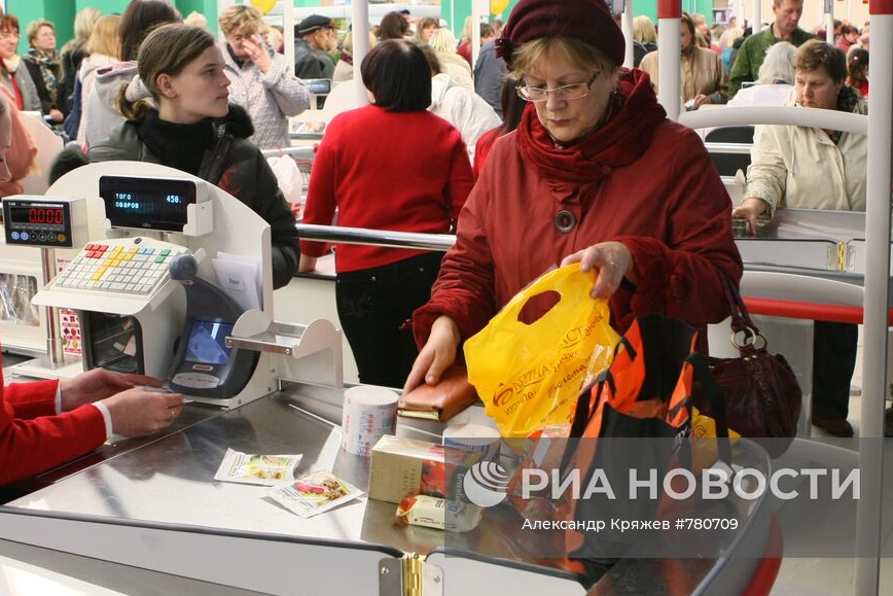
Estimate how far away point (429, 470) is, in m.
2.014
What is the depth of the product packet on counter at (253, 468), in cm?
223.0
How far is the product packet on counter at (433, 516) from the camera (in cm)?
193.4
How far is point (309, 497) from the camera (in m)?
2.096
